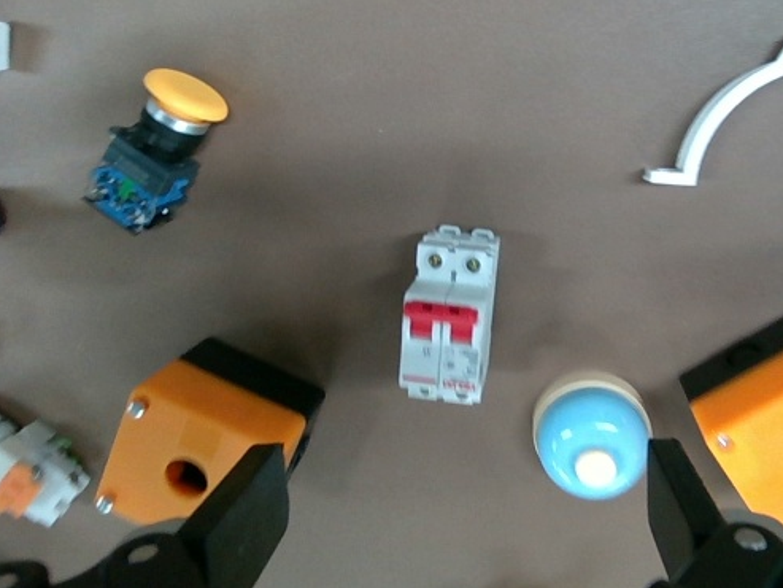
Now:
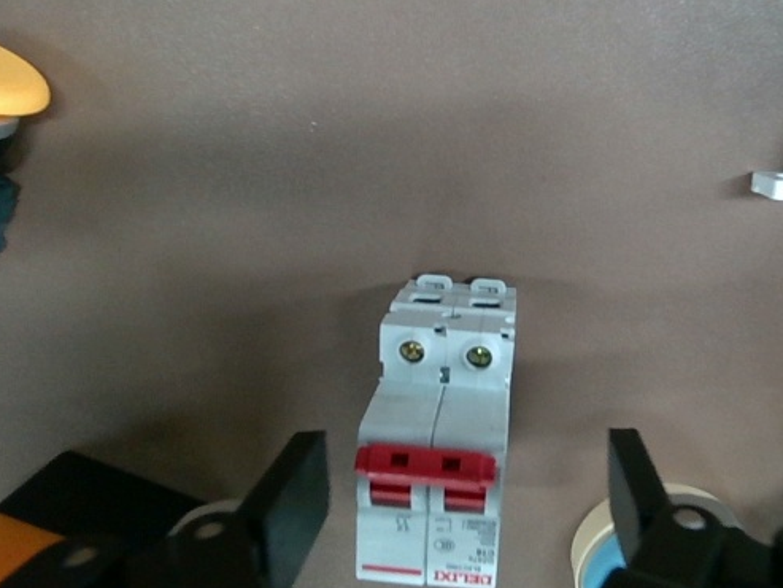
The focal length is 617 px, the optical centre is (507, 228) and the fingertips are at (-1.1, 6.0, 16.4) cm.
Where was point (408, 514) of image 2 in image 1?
[430, 345]
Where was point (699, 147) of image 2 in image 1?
[613, 151]
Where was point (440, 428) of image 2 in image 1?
[450, 297]
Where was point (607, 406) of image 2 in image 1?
[557, 317]
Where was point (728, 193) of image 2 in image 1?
[630, 179]
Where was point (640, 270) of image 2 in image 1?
[577, 228]
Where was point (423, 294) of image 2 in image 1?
[442, 236]
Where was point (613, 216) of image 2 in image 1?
[560, 194]
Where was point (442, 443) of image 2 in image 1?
[450, 302]
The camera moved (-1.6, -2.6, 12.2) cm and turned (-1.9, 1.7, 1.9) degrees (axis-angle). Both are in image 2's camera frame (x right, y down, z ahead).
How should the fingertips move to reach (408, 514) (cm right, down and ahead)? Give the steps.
Same point in image 1: (430, 345)
Lens distortion: small
With the camera's turn undone = (430, 345) rotated by (1.9, -1.7, -1.9) degrees = (415, 327)
Shift in y = 327 - 514 = -187 px
Pixels from centre = 327 - 228 = 99 px
Depth = (focal length × move down - pixels from centre × move ahead) / shift = (617 × (-2.6) - 99 × 12.2) / (-187) = (-1604.2 - 1207.8) / (-187) = -2812 / (-187) = 15.0 cm
Right of the camera = (x - centre x) × depth / focal length = (408 - 507) × 15.0 / 617 = -2.4 cm
Down from the camera = (y - centre y) × depth / focal length = (514 - 228) × 15.0 / 617 = 7.0 cm
Offset = (right, down, depth) - fingertips = (-2.4, 7.0, 15.0) - (-1.1, 6.0, 16.4) = (-1.3, 1.0, -1.4) cm
Between the fingers? yes
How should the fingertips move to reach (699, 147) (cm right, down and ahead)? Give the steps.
Same point in image 1: (613, 151)
Lens distortion: small
With the camera's turn undone = (613, 151) rotated by (1.9, -1.7, -1.9) degrees = (592, 127)
Shift in x = 592 - 699 = -107 px
Pixels from centre = 592 - 507 = 85 px
Depth = (focal length × move right - pixels from centre × move ahead) / shift = (617 × (-1.6) - 85 × 12.2) / (-107) = (-987.2 - 1037) / (-107) = -2024.2 / (-107) = 18.9 cm
Right of the camera = (x - centre x) × depth / focal length = (699 - 507) × 18.9 / 617 = 5.9 cm
Down from the camera = (y - centre y) × depth / focal length = (147 - 228) × 18.9 / 617 = -2.5 cm
Offset = (right, down, depth) - fingertips = (5.9, -2.5, 18.9) - (-1.1, 6.0, 16.4) = (7.0, -8.5, 2.5) cm
Between the fingers? no
